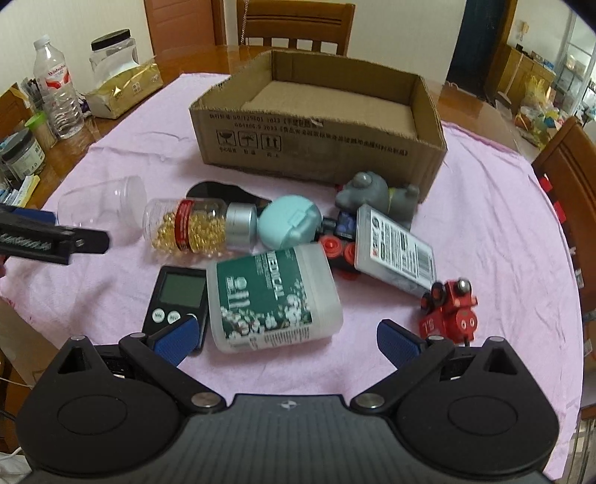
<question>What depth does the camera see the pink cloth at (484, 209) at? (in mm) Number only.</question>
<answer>271</answer>
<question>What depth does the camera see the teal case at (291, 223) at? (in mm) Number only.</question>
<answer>226</answer>
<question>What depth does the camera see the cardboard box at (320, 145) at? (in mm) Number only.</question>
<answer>239</answer>
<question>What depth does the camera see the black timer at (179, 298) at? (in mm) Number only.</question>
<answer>203</answer>
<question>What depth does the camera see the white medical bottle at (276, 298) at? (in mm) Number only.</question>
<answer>169</answer>
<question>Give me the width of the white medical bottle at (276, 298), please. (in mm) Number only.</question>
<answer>80</answer>
